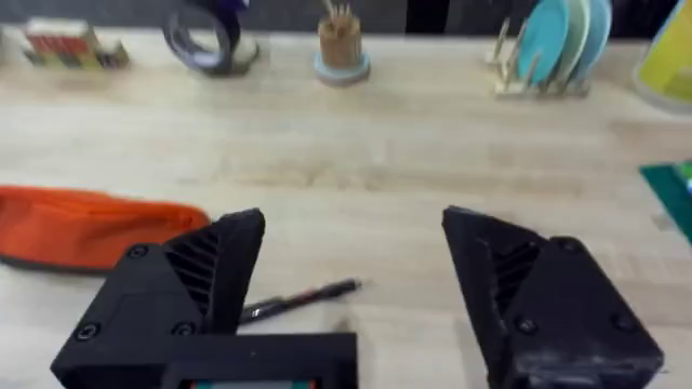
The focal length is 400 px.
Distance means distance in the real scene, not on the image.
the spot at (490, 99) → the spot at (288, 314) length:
38.7 centimeters
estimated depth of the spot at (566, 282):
12.1 centimeters
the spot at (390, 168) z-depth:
47.8 centimeters
